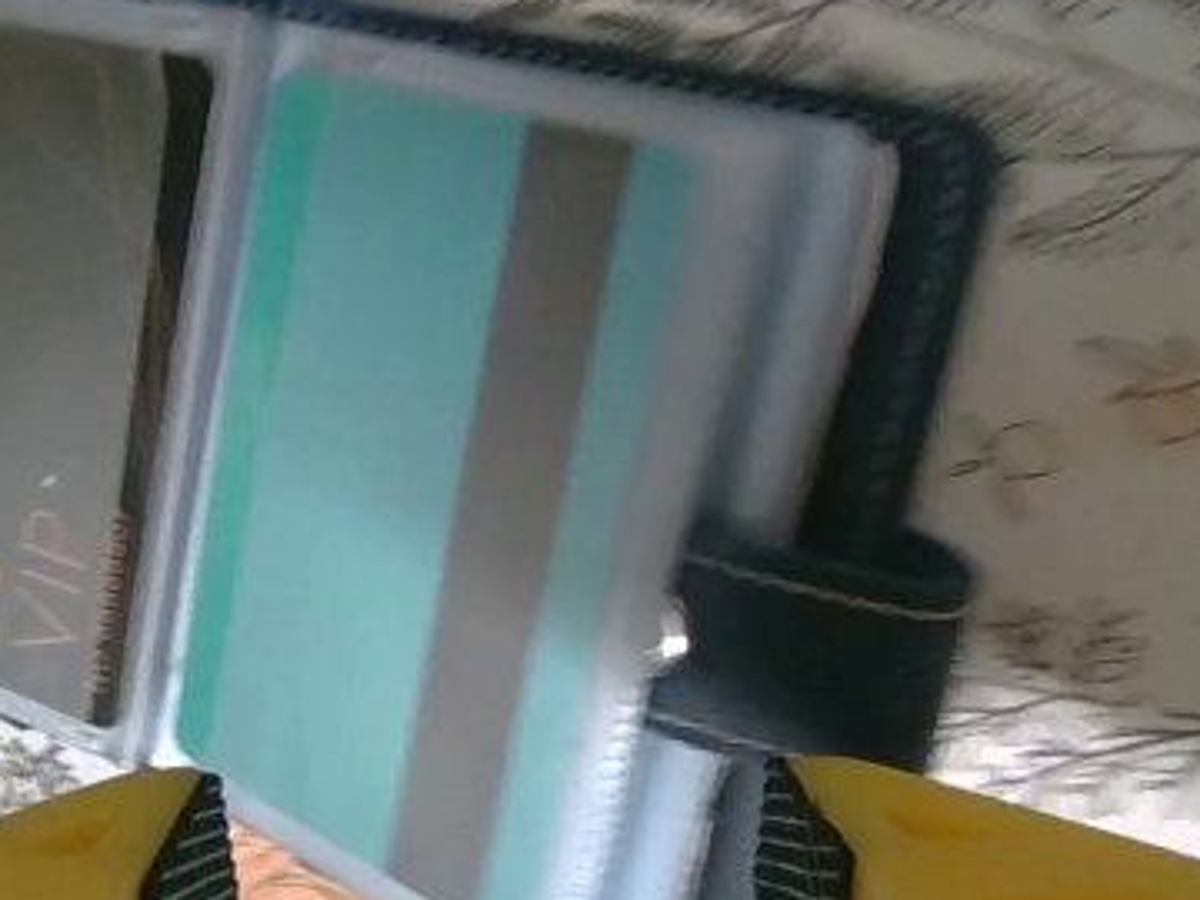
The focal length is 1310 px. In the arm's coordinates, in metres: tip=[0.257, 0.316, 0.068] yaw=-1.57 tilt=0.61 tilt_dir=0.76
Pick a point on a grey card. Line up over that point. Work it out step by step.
Grey card: at (8, 345)
Spot straight below the gripper: (664, 678)
Offset right in the picture ≈ -0.088 m
Offset up in the picture ≈ 0.033 m
Picture right, in the arm's axes = (cos(yaw), sin(yaw)) = (cos(-1.57), sin(-1.57)) = (0.001, -1.000)
Picture up, in the arm's axes = (-sin(yaw), cos(yaw)) = (1.000, 0.001)
Move = offset right × picture right + offset up × picture up = -0.088 × (0.001, -1.000) + 0.033 × (1.000, 0.001) = (0.033, 0.088) m
Target = tip + move = (0.257, 0.316) + (0.033, 0.088) = (0.290, 0.404) m
Length of the move = √(0.033² + 0.088²) = 0.094 m
Lined up already (within 0.02 m)? 0.094 ≥ 0.02, so no
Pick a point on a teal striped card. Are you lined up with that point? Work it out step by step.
Teal striped card: at (401, 528)
Spot straight below the gripper: (664, 678)
Offset right in the picture ≈ -0.031 m
Offset up in the picture ≈ 0.012 m
Picture right, in the arm's axes = (cos(yaw), sin(yaw)) = (cos(-1.57), sin(-1.57)) = (0.001, -1.000)
Picture up, in the arm's axes = (-sin(yaw), cos(yaw)) = (1.000, 0.001)
Move = offset right × picture right + offset up × picture up = -0.031 × (0.001, -1.000) + 0.012 × (1.000, 0.001) = (0.012, 0.031) m
Target = tip + move = (0.257, 0.316) + (0.012, 0.031) = (0.269, 0.347) m
Length of the move = √(0.012² + 0.031²) = 0.033 m
Lined up (within 0.02 m)? 0.033 ≥ 0.02, so no
